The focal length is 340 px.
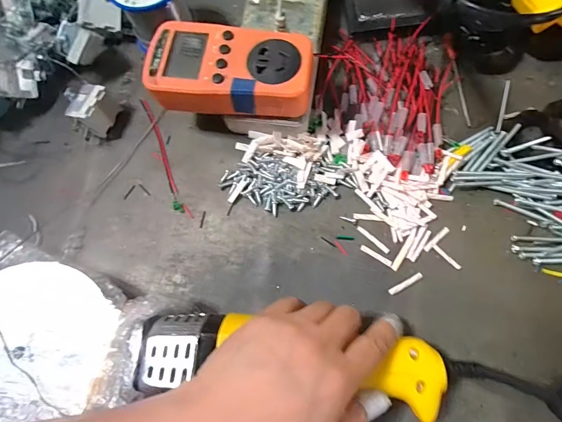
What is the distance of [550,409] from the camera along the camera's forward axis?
0.22 m

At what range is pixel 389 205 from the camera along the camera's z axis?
28.4cm

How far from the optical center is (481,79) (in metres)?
0.31

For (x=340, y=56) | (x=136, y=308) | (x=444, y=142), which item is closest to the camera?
(x=136, y=308)

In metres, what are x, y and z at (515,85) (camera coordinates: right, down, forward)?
(0.231, -0.123, 0.308)

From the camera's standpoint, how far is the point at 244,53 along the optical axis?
0.27 meters

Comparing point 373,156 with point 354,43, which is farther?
point 354,43

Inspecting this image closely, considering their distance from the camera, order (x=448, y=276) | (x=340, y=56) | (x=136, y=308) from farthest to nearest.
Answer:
(x=340, y=56)
(x=448, y=276)
(x=136, y=308)

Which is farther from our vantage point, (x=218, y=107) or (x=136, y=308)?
(x=218, y=107)

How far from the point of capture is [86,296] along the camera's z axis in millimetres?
255

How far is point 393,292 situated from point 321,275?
2.33 inches

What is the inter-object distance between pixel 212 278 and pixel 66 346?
0.335 ft

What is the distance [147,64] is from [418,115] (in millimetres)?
230

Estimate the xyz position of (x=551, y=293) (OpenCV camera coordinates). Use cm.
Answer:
(21.6, 6.6, 25.0)

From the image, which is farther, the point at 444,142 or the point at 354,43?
the point at 354,43

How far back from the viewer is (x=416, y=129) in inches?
11.49

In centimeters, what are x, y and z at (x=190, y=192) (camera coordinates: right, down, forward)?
(-7.9, -1.7, 31.3)

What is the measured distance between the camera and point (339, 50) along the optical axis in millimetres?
333

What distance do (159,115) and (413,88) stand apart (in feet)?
0.80

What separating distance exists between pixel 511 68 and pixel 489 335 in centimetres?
25.6

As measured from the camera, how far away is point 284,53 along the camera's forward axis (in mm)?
265

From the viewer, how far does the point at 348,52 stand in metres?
0.33

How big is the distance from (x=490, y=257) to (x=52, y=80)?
0.43 meters
